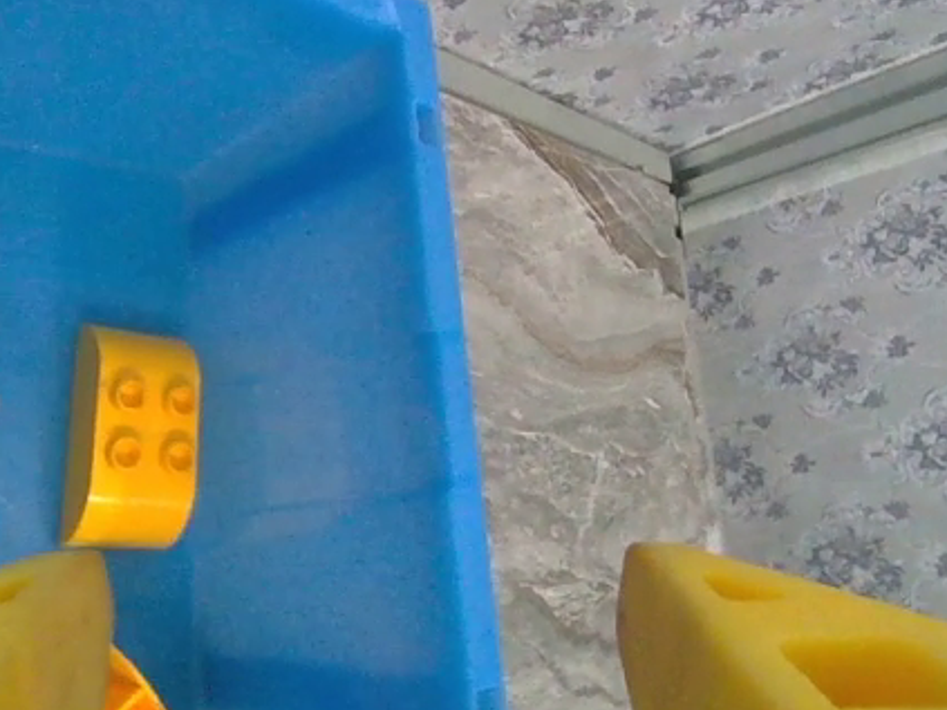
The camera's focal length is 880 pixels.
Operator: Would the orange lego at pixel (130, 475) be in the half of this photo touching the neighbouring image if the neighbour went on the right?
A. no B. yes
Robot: A
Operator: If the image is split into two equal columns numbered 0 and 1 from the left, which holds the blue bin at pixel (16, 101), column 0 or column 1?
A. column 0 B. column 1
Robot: A
